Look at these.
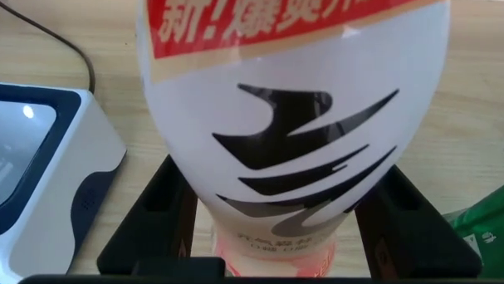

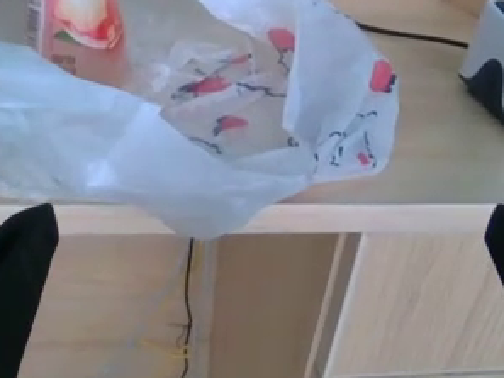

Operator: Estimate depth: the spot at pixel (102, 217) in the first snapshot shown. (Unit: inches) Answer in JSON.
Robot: {"value_in": 7.8}
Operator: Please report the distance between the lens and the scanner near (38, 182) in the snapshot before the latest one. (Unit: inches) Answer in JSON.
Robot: {"value_in": 5.6}
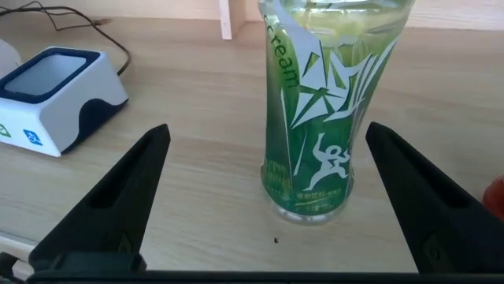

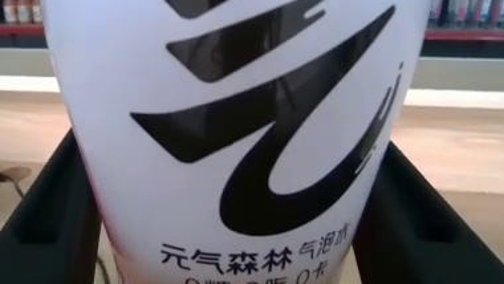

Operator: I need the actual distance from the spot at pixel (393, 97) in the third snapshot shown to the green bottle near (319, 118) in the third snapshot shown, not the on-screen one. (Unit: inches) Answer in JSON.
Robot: {"value_in": 10.0}
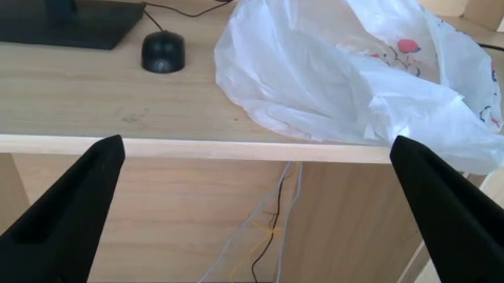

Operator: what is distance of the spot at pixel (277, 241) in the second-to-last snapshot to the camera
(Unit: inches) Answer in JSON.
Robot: {"value_in": 3.2}
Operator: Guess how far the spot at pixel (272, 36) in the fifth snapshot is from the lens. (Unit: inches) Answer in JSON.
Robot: {"value_in": 12.7}
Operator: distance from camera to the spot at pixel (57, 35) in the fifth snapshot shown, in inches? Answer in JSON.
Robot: {"value_in": 17.8}
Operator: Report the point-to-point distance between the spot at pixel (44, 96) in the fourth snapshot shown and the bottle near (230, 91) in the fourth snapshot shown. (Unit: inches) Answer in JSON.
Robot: {"value_in": 24.7}
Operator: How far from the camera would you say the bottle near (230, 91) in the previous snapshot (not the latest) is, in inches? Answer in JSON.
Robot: {"value_in": 2.5}
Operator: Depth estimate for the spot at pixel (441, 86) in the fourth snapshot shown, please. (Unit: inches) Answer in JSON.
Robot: {"value_in": 19.4}
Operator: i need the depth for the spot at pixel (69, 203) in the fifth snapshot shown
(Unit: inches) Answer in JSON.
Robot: {"value_in": 3.5}
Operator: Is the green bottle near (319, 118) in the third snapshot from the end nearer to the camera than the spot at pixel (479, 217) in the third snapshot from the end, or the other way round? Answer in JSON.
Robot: {"value": "spot at pixel (479, 217) in the third snapshot from the end"}
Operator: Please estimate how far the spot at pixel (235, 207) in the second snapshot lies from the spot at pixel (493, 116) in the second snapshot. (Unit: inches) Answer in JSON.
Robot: {"value_in": 12.0}
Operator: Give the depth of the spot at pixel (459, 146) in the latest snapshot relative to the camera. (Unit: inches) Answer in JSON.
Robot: {"value_in": 8.9}
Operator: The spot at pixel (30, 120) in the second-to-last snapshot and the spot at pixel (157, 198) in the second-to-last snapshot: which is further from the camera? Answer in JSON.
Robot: {"value": "spot at pixel (30, 120) in the second-to-last snapshot"}
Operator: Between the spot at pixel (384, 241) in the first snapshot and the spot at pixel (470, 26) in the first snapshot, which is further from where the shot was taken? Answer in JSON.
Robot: {"value": "spot at pixel (470, 26) in the first snapshot"}
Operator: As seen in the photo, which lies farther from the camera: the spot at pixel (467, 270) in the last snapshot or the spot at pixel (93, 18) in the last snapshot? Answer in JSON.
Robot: {"value": "spot at pixel (93, 18) in the last snapshot"}
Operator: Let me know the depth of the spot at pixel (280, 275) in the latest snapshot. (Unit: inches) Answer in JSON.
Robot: {"value_in": 42.7}
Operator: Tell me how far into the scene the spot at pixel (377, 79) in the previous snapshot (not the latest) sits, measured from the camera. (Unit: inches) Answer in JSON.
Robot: {"value_in": 2.8}
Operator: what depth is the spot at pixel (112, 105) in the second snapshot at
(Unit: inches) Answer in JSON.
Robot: {"value_in": 8.2}
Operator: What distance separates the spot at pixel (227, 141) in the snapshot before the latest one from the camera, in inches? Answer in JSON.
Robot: {"value_in": 2.6}
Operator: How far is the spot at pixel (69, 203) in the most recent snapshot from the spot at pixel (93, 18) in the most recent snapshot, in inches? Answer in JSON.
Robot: {"value_in": 20.0}
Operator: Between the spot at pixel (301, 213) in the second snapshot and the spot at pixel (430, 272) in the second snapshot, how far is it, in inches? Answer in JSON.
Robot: {"value_in": 4.2}
